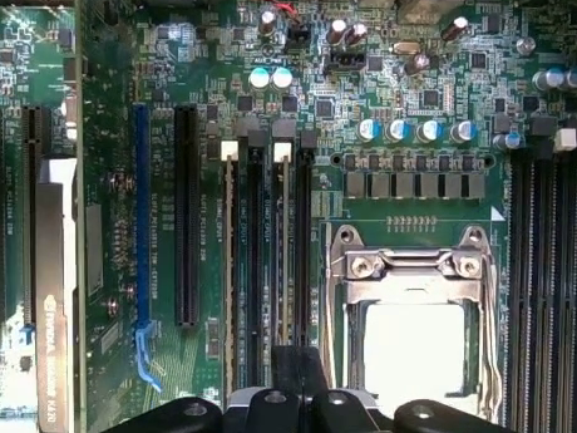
the point at <295, 305> ↔ the CPU socket seen at <415, 323> distance - 51 millimetres
the point at <261, 403> ↔ the motherboard seen at <420, 93> distance - 153 millimetres
the point at <407, 121> ↔ the point at <398, 83> distance - 16 millimetres
the point at <262, 358> ↔ the point at <429, 202> distance - 97 millimetres
depth at the motherboard seen at <420, 93> - 213 millimetres
depth at the CPU socket seen at <415, 323> - 211 millimetres
